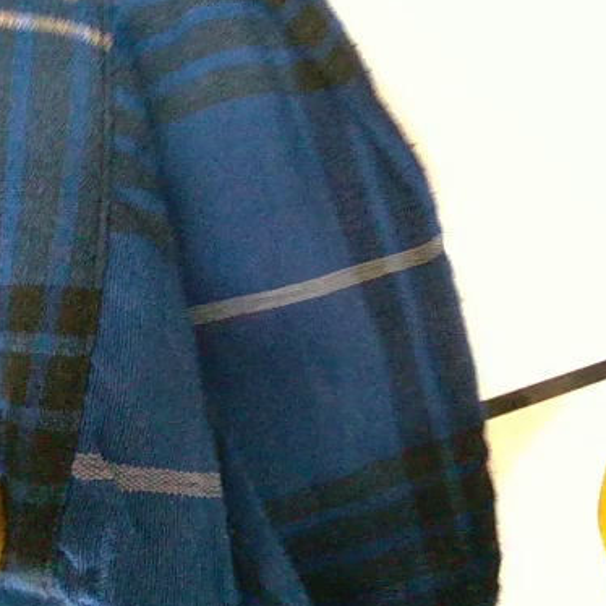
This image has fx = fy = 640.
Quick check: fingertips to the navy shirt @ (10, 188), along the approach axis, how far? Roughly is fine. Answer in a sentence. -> For the fingertips to be even with the navy shirt @ (10, 188), the arm must advance 38 mm.
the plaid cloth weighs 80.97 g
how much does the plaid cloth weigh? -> the plaid cloth weighs 80.97 g.
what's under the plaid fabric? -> the plaid fabric is lying on a bright white surface.
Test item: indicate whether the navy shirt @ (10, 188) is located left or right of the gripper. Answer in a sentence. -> Horizontally, the navy shirt @ (10, 188) is offset from the gripper to the left.
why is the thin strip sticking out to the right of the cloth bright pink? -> it isn't pink, the strip is dark brown or blackish.
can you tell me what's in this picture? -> a blue and black plaid cloth with pale stripes fills much of the view against a bright white surface, with a thin dark strip to the right and bits of yellow at the left and right edges.
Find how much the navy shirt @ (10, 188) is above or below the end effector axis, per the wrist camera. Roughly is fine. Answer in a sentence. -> In the end effector frame, the vertical misalignment between the approach axis and the navy shirt @ (10, 188) is 33 mm up.
